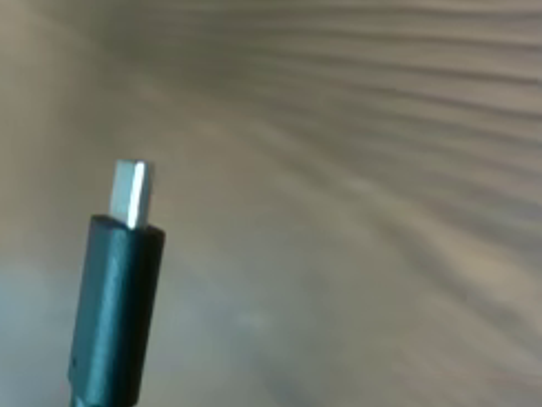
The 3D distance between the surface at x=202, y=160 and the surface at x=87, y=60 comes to 145 millimeters.
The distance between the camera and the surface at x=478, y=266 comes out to 189 millimeters.
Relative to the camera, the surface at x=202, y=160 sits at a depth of 293 millimeters.
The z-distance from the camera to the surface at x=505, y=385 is 182 millimeters.
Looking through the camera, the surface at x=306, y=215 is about 241 millimeters away.
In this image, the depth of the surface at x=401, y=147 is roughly 210 millimeters.
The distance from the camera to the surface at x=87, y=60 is 398 millimeters.
